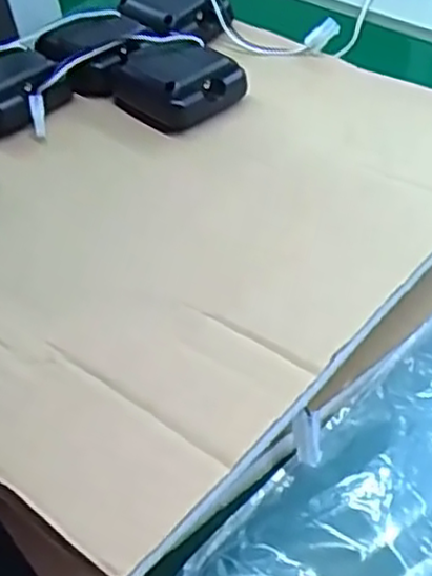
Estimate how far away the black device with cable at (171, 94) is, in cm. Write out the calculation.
Opposite edges: (112, 88), (247, 88)
Real size: about 8.6 cm
Size in the image = 247 - 112 = 135 px
Focal length: about 740 px
Distance from the camera = focal length * real size / size in the image = 740 * 8.6 / 135 = 47.1 cm
